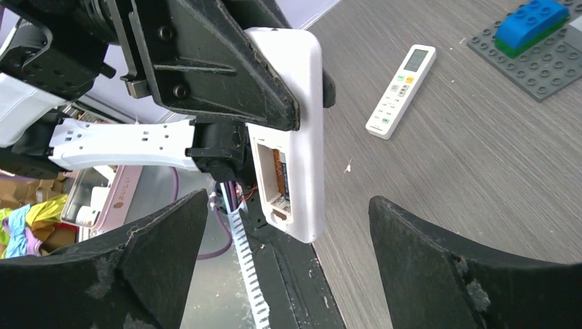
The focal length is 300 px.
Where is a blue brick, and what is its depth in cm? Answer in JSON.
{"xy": [520, 32], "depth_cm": 34.3}
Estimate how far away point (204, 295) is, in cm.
49.7
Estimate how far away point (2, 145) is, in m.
0.354
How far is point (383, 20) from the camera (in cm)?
50.8
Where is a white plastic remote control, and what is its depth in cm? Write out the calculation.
Location: (415, 66)
Edges: (375, 135), (427, 46)
Size in the image = sqrt((427 - 375)^2 + (135 - 46)^2) = 103 px
Physical size: about 15.2 cm
Distance from the camera = focal length * physical size / size in the image = 300 * 15.2 / 103 = 44.3 cm
